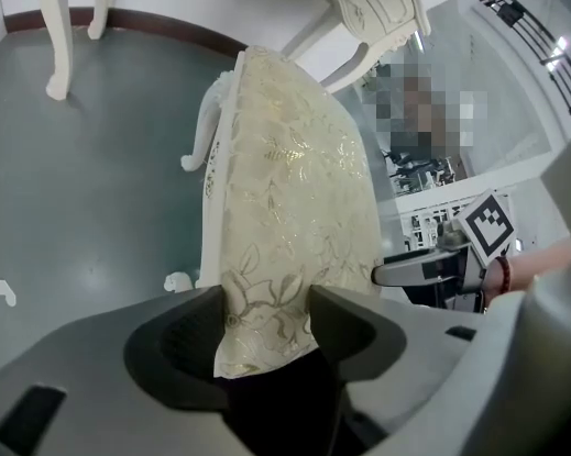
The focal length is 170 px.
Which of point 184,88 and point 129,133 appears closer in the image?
point 129,133

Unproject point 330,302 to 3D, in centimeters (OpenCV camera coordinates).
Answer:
(2.3, 3.7, 8.0)

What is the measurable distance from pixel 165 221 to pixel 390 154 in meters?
3.59

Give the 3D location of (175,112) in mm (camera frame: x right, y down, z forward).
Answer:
(-396, -417, 442)

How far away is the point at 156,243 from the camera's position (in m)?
0.38

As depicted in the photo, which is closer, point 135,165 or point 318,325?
point 318,325

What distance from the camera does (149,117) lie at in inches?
14.93

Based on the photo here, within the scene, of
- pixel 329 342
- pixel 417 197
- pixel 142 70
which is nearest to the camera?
pixel 329 342

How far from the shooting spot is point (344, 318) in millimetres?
69

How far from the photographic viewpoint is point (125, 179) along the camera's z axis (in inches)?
13.31

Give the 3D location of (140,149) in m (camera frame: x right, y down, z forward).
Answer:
(-0.446, -0.233, 0.366)

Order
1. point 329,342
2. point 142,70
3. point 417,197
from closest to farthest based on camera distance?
point 329,342
point 142,70
point 417,197

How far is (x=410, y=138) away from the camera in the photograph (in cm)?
241.6

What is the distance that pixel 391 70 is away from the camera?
129.77 inches

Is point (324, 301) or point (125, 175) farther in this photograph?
point (125, 175)

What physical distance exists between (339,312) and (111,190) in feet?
1.87

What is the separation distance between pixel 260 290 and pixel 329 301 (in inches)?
1.51

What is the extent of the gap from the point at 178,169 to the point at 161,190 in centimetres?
9.1

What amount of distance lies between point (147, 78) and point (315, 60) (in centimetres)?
93.1

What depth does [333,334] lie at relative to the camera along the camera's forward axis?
76 mm

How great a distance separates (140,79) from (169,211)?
1.795ft

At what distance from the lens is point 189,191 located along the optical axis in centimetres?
46.4

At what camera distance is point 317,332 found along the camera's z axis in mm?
90
